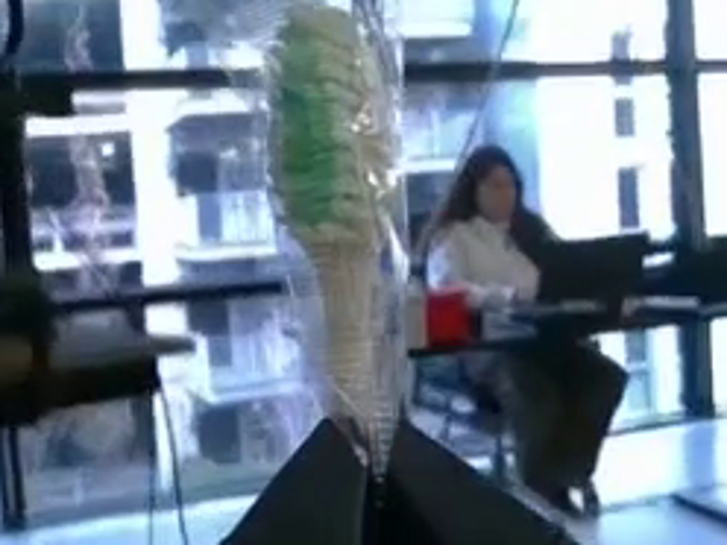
[request] Is it the spot at (449, 429) or the spot at (658, 19) that's farther from the camera?
[reply] spot at (658, 19)
[request] The spot at (177, 212) is how far from the camera, in metres? Number only.
[reply] 3.51
[request] Let me know the depth of the spot at (420, 109). Measure in metres. Number only.
[reply] 3.80
[request] Estimate the depth separation of the spot at (177, 429) relative to the spot at (573, 402). Measure in metres. Number only.
[reply] 0.64
[request] In this picture, how far from the camera is the spot at (558, 186), in metres? Number only.
[reply] 3.99
[request] Work out how far the spot at (658, 19) is from the spot at (177, 429). Measure in metres. Number only.
[reply] 2.64
